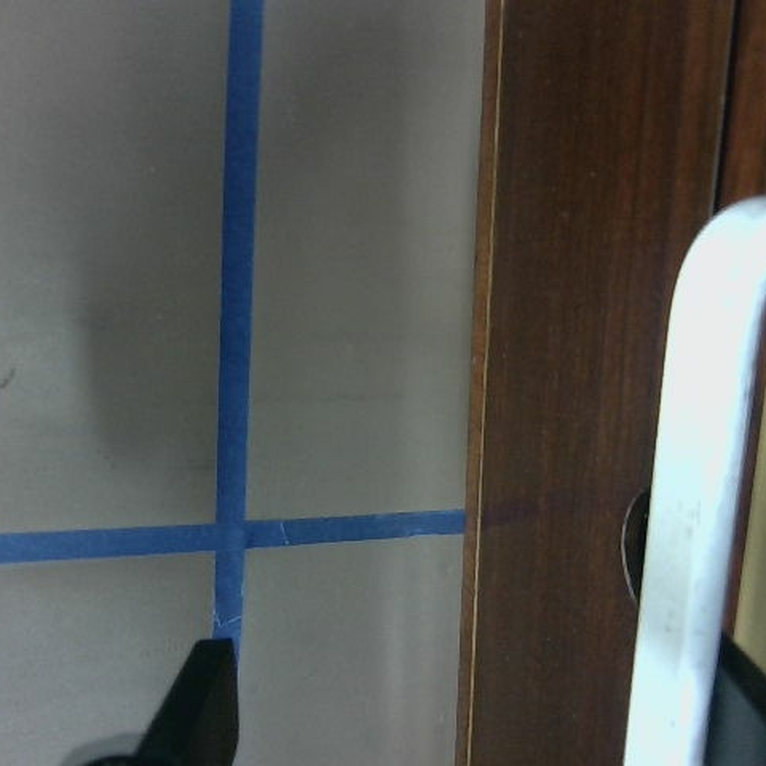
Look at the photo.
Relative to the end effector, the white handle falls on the right.
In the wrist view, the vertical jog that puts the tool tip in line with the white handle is 8.2cm up.
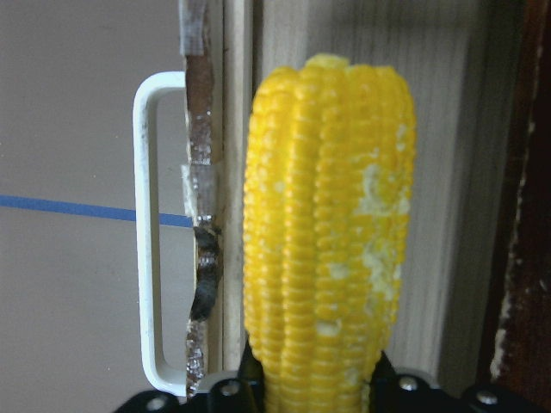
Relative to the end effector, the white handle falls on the left.
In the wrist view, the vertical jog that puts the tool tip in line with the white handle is 4.2cm down.
